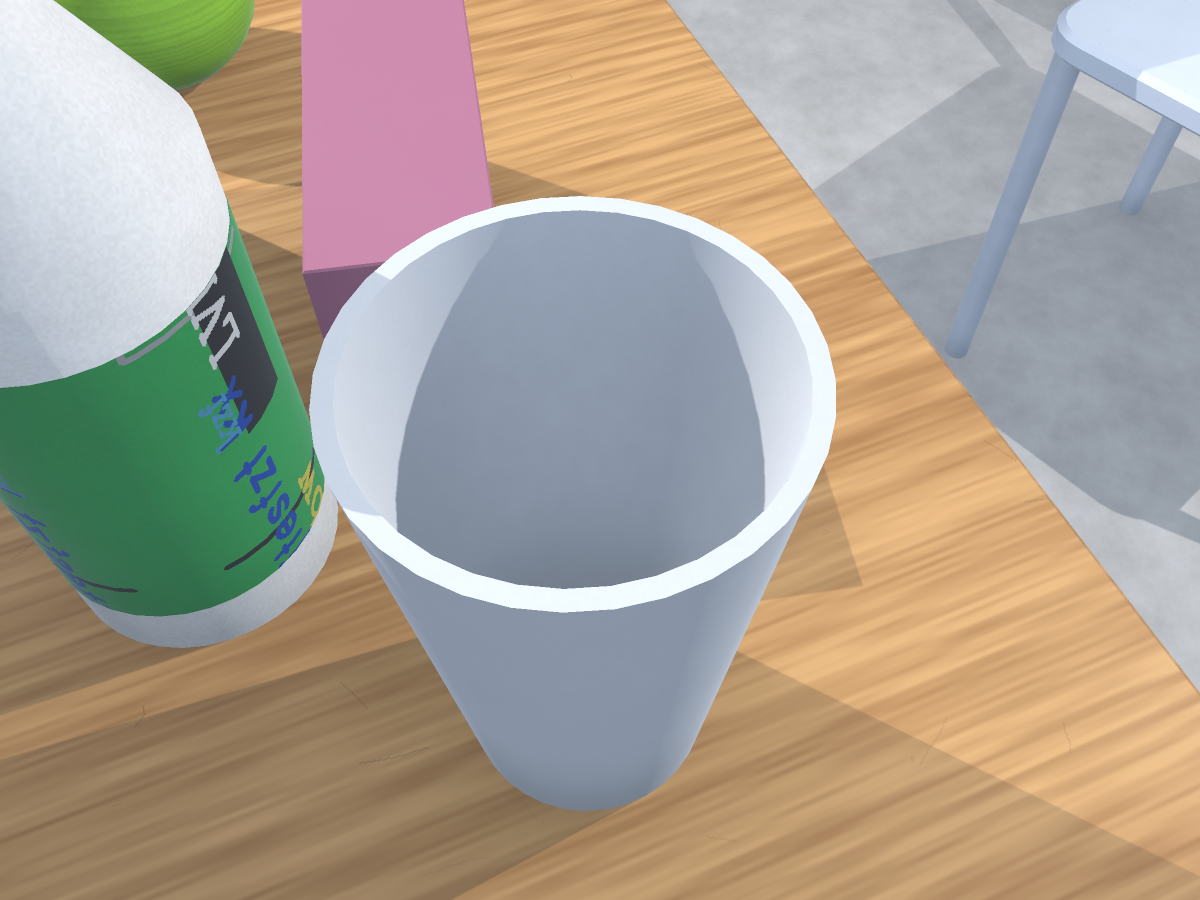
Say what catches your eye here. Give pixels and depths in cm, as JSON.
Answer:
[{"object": "cup", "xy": [576, 469], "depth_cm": 20.9}]

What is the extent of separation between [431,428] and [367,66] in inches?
4.78

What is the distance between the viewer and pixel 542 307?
178 mm

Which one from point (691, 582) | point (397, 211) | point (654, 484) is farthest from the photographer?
point (397, 211)

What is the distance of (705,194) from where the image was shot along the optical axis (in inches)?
12.56

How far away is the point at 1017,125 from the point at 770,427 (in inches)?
65.77

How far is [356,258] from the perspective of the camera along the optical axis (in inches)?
8.92

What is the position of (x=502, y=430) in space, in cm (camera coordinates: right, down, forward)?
(-1.7, -0.3, 19.5)

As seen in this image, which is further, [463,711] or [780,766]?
[780,766]

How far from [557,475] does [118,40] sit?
0.654 ft

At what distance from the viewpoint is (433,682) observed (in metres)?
0.235

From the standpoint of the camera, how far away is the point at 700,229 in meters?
0.162

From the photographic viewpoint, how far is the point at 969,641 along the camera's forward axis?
239 mm

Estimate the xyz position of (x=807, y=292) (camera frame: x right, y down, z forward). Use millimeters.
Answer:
(55, -42, 297)

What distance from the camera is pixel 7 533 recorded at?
0.843 feet

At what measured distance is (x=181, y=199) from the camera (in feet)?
0.548

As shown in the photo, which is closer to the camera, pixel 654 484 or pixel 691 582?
pixel 691 582

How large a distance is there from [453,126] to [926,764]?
0.168 metres
